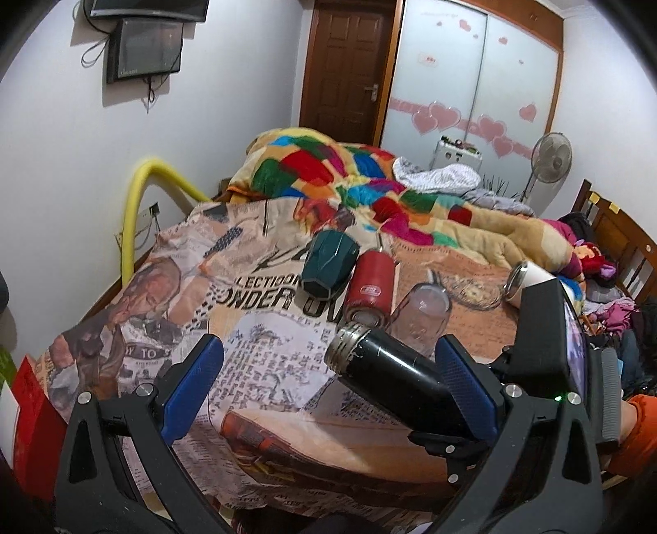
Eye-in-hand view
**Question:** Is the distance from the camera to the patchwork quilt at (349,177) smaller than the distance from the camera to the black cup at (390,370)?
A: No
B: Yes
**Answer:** A

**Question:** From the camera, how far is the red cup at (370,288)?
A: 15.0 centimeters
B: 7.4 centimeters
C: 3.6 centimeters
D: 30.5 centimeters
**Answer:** D

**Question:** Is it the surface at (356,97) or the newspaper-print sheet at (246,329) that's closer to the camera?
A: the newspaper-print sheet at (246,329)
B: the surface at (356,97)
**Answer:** A

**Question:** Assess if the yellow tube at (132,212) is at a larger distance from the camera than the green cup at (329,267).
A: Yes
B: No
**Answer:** A

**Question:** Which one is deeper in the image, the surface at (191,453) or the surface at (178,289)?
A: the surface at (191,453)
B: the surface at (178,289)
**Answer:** B

